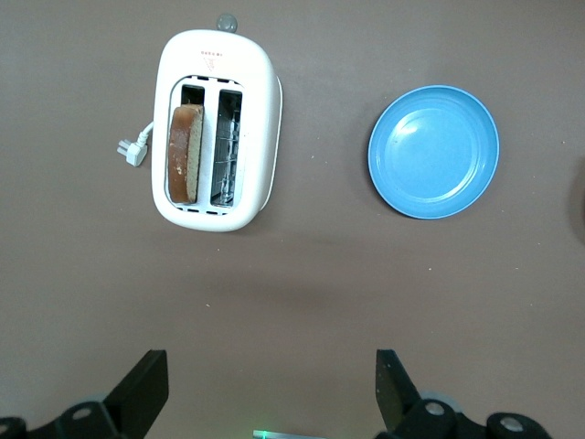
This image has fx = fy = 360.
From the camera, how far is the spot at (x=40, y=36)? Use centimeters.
52.0 centimeters.
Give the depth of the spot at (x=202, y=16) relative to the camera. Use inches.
20.3 inches.
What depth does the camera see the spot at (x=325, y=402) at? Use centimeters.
64.0 centimeters.
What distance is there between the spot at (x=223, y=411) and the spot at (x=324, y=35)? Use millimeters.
658 millimeters.
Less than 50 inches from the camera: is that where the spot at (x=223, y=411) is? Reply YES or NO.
YES.
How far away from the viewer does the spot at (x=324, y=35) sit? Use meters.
0.520 meters.
